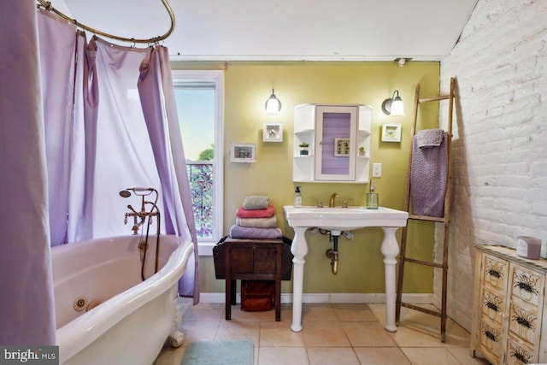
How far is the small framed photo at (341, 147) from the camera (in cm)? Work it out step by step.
Opposite edges: (341, 137), (341, 157)
Physical size ≈ 17.3 cm
Size in pixels = 157 - 137 = 20 px
Focal length ≈ 220 px
Distance = focal length * physical size / size in pixels = 220 * 17.3 / 20 = 190.3 cm
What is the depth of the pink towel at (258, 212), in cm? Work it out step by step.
Opposite edges: (236, 214), (275, 210)
Physical size ≈ 33.9 cm
Size in pixels = sqrt((275 - 236)^2 + (214 - 210)^2) = 39 px
Distance = focal length * physical size / size in pixels = 220 * 33.9 / 39 = 191.2 cm
